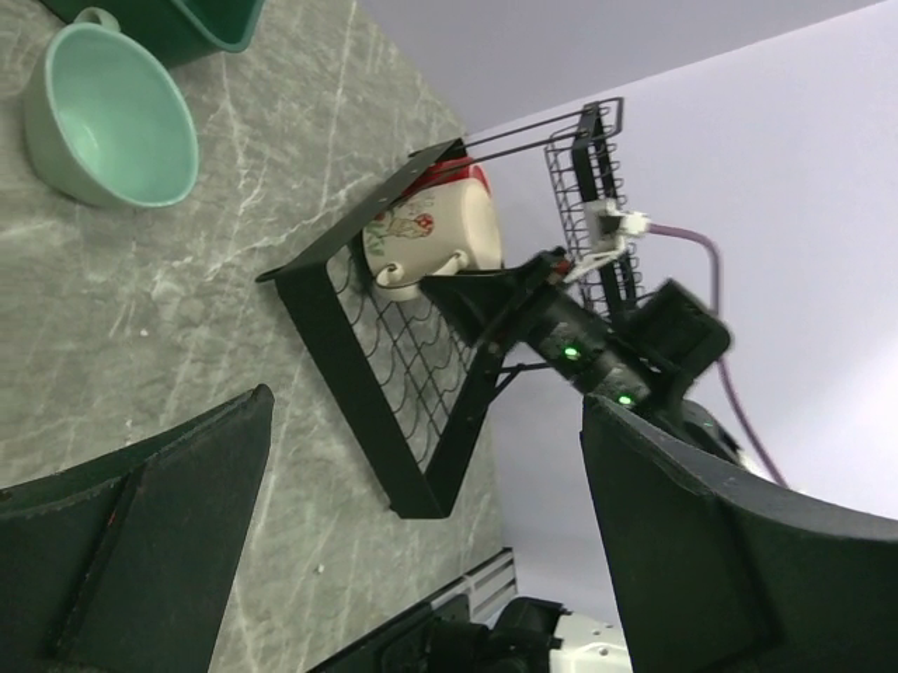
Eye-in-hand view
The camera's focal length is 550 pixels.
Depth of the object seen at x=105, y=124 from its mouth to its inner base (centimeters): 5.7
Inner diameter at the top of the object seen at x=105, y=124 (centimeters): 8.2
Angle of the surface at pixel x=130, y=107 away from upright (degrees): 20
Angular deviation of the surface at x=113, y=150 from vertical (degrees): 29
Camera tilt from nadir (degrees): 65
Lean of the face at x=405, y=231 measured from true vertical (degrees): 1
